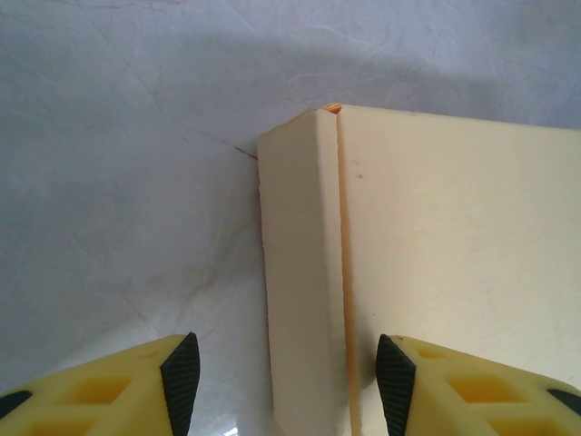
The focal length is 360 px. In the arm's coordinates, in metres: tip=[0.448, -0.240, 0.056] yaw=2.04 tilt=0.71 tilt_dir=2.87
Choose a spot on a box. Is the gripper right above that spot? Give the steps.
Box: at (300, 272)
Where the gripper would land: (237, 326)
Gap right in the image ≈ 0.009 m
Gap up in the image ≈ 0.020 m
Image right, in the arm's axes = (cos(yaw), sin(yaw)) = (cos(2.04), sin(2.04)) = (-0.452, 0.892)
Image up, in the arm's axes = (-sin(yaw), cos(yaw)) = (-0.892, -0.452)
Move = gap right * image right + gap up * image up = 0.009 * (-0.452, 0.892) + 0.020 * (-0.892, -0.452) = (-0.022, -0.001) m
New position = tip + move = (0.448, -0.240) + (-0.022, -0.001) = (0.426, -0.241) m
Distance to move = sqrt((-0.022)^2 + (-0.001)^2) = 0.022 m
Lined up (within 0.02 m)? 0.022 >= 0.02, so no
